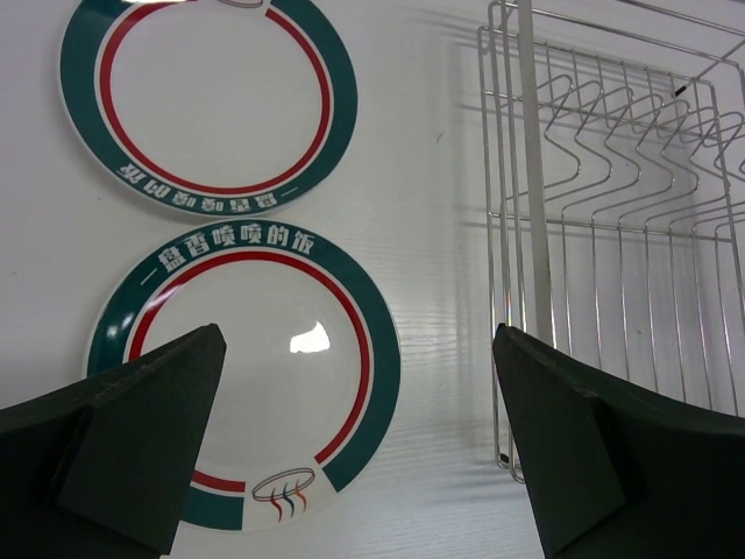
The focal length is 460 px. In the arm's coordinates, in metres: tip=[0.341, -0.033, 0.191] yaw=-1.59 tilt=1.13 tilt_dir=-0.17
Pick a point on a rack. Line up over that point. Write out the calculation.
Rack: pixel (614, 163)
Spot straight below the gripper: (291, 364)
Offset right in the image ≈ 0.302 m
Offset up in the image ≈ 0.192 m
Image right, in the arm's axes = (cos(yaw), sin(yaw)) = (cos(-1.59), sin(-1.59)) = (-0.019, -1.000)
Image up, in the arm's axes = (-sin(yaw), cos(yaw)) = (1.000, -0.019)
Move = offset right * image right + offset up * image up = 0.302 * (-0.019, -1.000) + 0.192 * (1.000, -0.019) = (0.186, -0.306) m
Target = tip + move = (0.341, -0.033) + (0.186, -0.306) = (0.527, -0.339) m
Distance to move = sqrt(0.186^2 + (-0.306)^2) = 0.358 m
Already lined up (within 0.02 m)? 0.358 >= 0.02, so no
